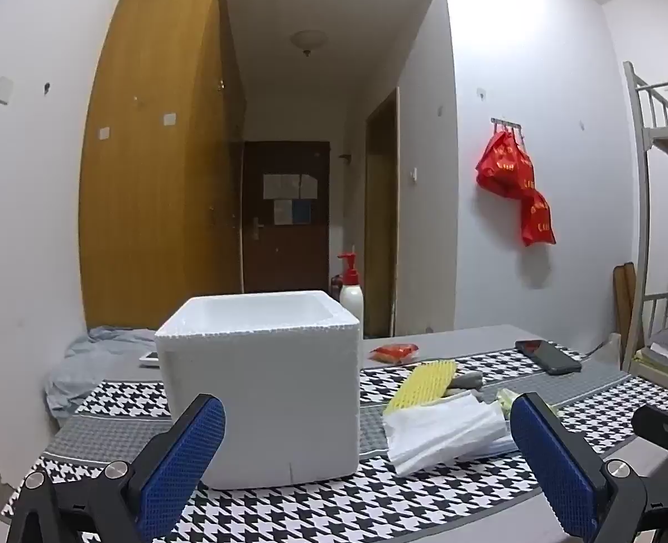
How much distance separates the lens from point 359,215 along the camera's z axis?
3322mm

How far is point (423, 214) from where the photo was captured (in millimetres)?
1927

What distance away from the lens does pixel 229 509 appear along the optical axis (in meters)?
0.246

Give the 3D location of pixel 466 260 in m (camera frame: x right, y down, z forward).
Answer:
(0.632, -0.058, 1.566)

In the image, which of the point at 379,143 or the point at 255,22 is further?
the point at 379,143

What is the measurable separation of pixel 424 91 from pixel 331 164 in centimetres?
228.3

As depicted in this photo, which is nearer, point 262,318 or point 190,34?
point 262,318

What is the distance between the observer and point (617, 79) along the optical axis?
1.654 m

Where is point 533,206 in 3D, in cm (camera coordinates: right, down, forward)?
(99.6, -34.7, 150.9)

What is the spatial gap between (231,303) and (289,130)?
391.4 cm

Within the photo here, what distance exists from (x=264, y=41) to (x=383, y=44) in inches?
38.56

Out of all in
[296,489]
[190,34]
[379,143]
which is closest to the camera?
[296,489]

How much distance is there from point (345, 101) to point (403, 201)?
2366 mm

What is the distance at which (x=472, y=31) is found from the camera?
1.439m

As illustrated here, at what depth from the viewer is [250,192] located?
390.1 centimetres

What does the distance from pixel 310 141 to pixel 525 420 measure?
4196mm

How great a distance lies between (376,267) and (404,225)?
90.1 cm

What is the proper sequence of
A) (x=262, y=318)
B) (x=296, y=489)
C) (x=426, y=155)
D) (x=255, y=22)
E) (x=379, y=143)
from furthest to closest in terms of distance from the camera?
1. (x=379, y=143)
2. (x=255, y=22)
3. (x=426, y=155)
4. (x=262, y=318)
5. (x=296, y=489)

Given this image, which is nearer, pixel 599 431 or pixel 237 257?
pixel 599 431

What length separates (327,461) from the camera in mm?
288

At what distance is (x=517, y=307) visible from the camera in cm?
165.0

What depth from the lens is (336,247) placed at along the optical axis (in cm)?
414.2

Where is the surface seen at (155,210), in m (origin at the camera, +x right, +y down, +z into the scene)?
(-0.818, -0.284, 1.404)
